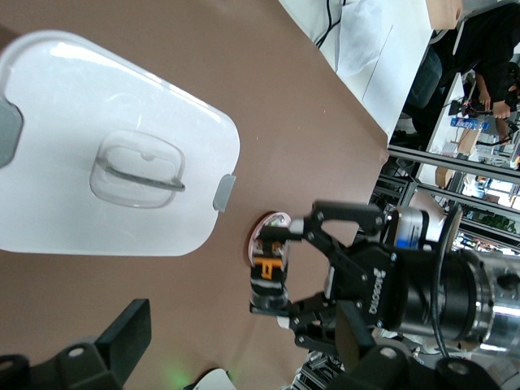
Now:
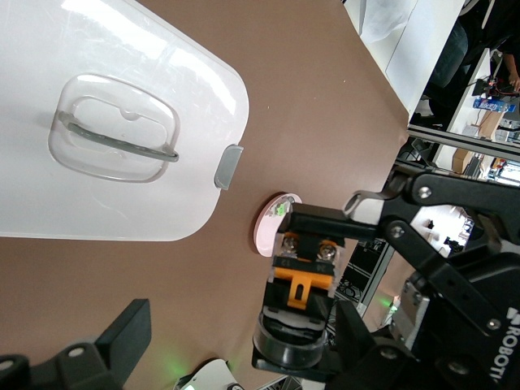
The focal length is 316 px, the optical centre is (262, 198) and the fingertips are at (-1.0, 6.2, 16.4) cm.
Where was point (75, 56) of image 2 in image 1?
[110, 118]
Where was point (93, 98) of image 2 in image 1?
[121, 146]
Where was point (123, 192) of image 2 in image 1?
[142, 216]
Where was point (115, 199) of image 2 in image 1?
[136, 222]
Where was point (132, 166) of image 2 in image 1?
[148, 195]
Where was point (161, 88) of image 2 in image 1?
[170, 134]
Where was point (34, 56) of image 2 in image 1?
[83, 121]
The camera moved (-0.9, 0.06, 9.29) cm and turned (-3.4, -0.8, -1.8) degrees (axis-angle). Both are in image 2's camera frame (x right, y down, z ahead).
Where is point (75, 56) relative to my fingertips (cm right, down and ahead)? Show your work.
Same point in image 1: (110, 118)
Lens distortion: small
With the camera's turn undone = (110, 118) rotated by (3.4, 0.8, 1.8) degrees = (116, 94)
Disparity in x = 116 - 75 = 41 px
Pixels from centre = 116 - 262 = -146 px
Depth = (focal length × move right - pixels from centre × move ahead) / disparity = (316 × (-0.9) - (-146) × 9.29) / 41 = (-284.4 - (-1356.34)) / 41 = 1071.94 / 41 = 26.1 cm
Right of the camera ≈ -15.6 cm
Down from the camera ≈ -11.9 cm
From the fingertips = (right, down, depth) - fingertips = (-15.6, -11.9, 26.1) - (-1.0, 6.2, 16.4) = (-14.6, -18.1, 9.7) cm
If I closed now, would that point be between the fingertips? no
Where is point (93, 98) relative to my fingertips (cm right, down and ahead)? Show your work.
Same point in image 1: (121, 146)
Lens distortion: small
With the camera's turn undone = (121, 146) rotated by (3.4, 0.8, 1.8) degrees = (127, 123)
Disparity in x = 127 - 93 = 34 px
Pixels from centre = 127 - 262 = -135 px
Depth = (focal length × move right - pixels from centre × move ahead) / disparity = (316 × (-0.9) - (-135) × 9.29) / 34 = (-284.4 - (-1254.15)) / 34 = 969.75 / 34 = 28.5 cm
Right of the camera ≈ -15.5 cm
Down from the camera ≈ -9.1 cm
From the fingertips = (right, down, depth) - fingertips = (-15.5, -9.1, 28.5) - (-1.0, 6.2, 16.4) = (-14.5, -15.3, 12.1) cm
If I closed now, would that point be between the fingertips? no
